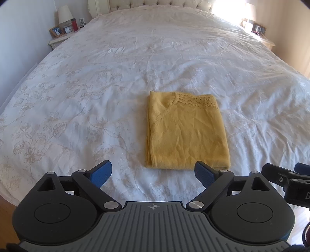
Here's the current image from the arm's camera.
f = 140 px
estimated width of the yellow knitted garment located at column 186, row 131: 0.205 m
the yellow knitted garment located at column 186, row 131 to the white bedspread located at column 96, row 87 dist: 0.364 m
